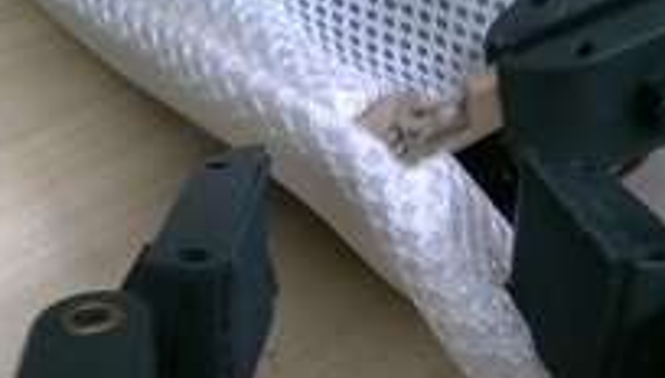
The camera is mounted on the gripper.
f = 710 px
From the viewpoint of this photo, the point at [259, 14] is 152 mm away.
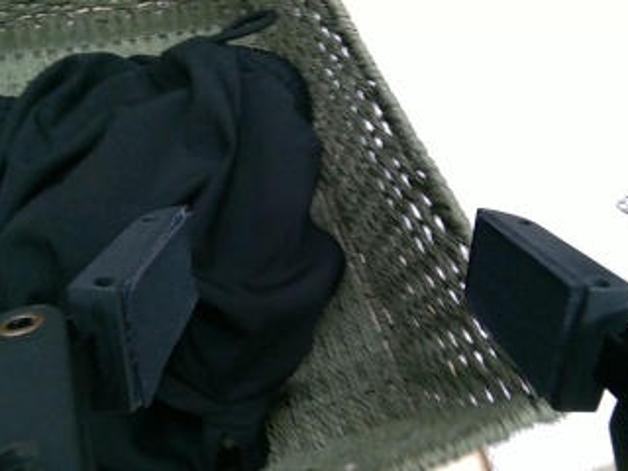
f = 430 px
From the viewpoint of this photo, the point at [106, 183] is 171 mm away.
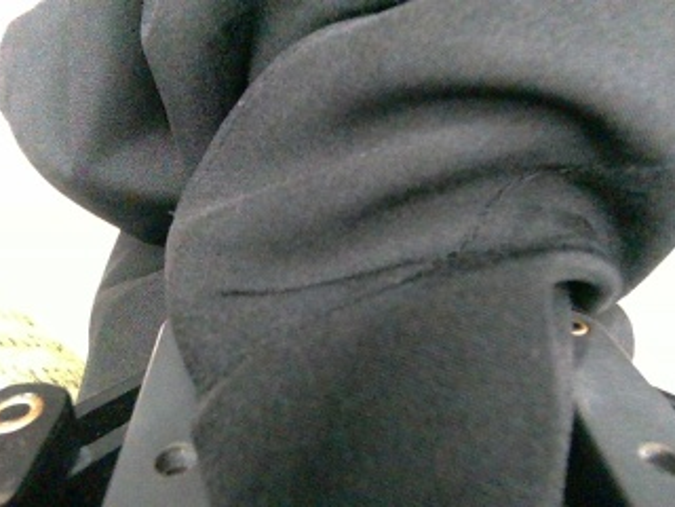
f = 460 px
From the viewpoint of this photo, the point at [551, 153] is 69 mm away.
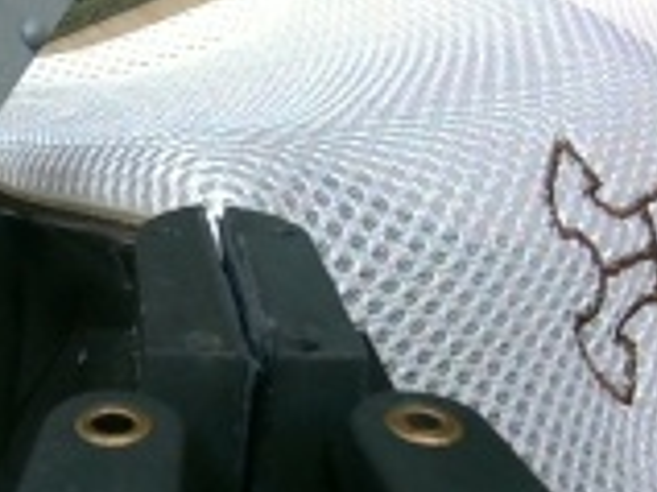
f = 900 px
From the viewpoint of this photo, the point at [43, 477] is 79 mm away.
